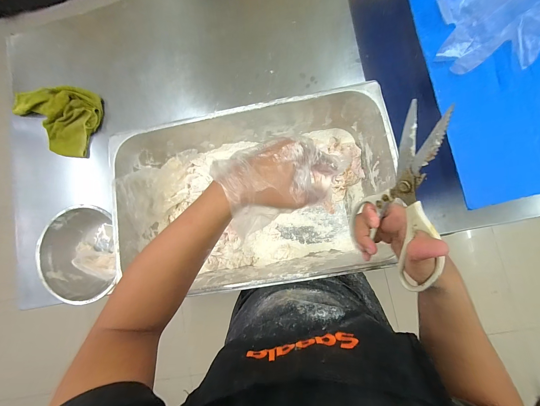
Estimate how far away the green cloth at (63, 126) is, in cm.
62.1
